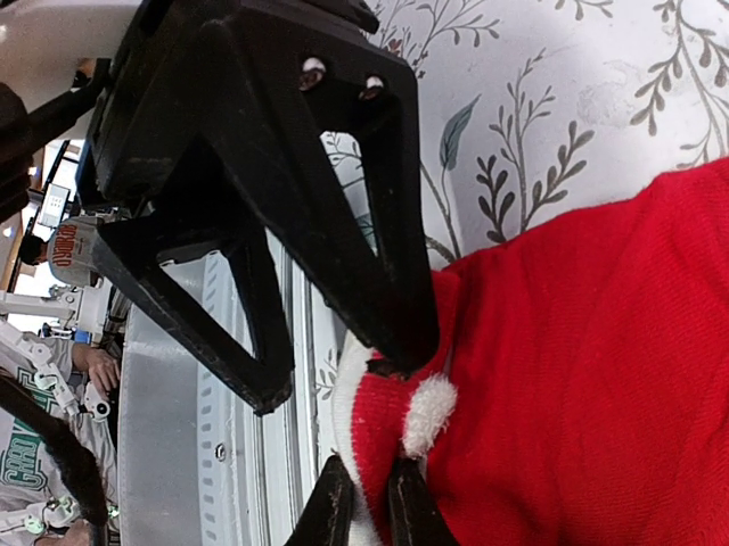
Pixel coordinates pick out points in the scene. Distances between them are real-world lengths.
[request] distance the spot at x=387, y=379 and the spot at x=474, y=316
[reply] 28mm
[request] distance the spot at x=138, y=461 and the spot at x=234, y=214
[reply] 383mm
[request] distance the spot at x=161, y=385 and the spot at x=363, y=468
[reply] 302mm
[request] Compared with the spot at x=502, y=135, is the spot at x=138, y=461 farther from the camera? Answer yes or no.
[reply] yes
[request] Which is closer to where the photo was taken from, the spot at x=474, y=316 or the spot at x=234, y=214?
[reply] the spot at x=474, y=316
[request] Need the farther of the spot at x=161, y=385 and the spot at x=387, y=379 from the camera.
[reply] the spot at x=161, y=385
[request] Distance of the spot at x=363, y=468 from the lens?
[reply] 80mm
